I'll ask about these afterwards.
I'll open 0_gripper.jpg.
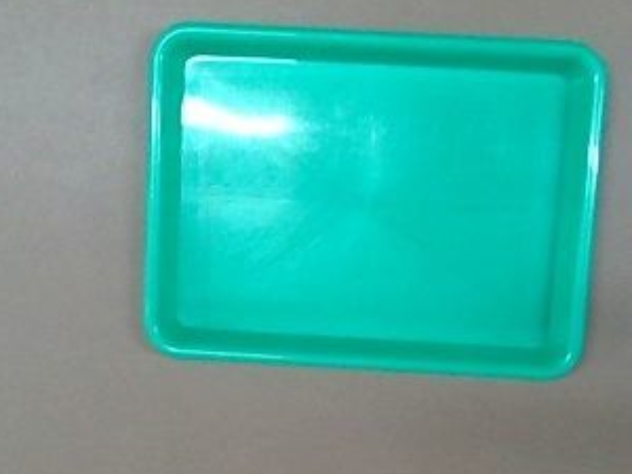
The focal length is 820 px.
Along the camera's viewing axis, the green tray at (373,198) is 0.637 metres out.
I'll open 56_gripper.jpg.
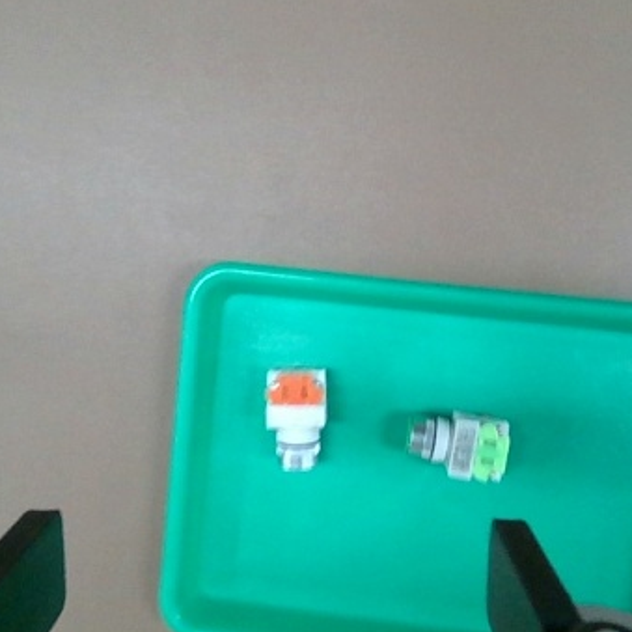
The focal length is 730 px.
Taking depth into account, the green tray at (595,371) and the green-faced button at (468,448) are 0.102 metres apart.
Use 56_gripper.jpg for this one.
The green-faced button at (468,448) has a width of 0.041 metres.
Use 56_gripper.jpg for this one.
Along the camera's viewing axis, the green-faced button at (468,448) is 0.450 metres out.
